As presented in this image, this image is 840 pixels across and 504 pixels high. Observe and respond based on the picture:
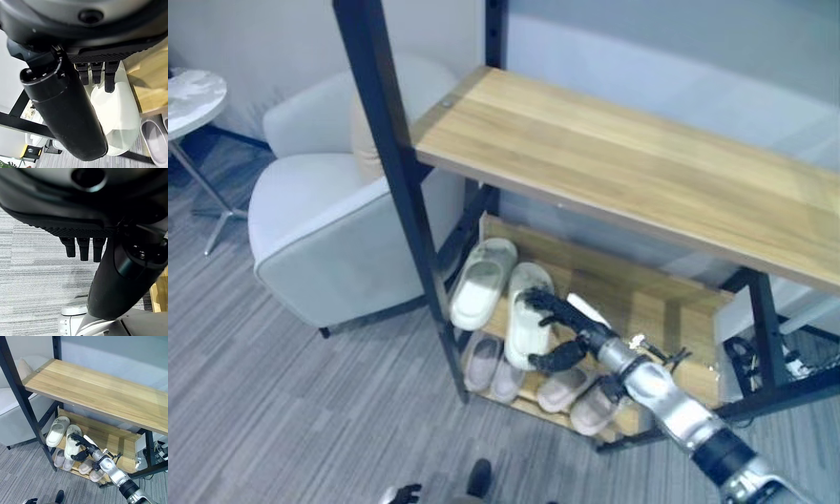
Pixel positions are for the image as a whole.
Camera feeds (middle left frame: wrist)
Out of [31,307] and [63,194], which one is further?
[31,307]

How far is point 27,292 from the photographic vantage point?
1.594 ft

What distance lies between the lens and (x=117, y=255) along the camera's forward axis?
5.6 centimetres

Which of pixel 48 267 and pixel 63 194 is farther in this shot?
pixel 48 267

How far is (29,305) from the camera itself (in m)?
0.474

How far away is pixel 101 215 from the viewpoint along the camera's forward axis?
0.174ft

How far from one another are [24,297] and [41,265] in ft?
0.495

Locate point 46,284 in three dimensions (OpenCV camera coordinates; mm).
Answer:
(-166, 151, 496)

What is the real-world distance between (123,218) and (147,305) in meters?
0.590

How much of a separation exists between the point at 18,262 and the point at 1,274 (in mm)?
85

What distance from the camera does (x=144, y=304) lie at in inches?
19.02

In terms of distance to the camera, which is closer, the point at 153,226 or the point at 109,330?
the point at 153,226

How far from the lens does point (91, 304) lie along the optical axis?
0.092 meters

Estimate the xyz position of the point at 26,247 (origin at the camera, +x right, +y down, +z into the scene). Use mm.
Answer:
(-269, -18, 529)

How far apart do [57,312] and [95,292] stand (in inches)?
18.53

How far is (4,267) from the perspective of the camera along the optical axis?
0.505 m

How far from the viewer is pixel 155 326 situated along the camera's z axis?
0.067 meters
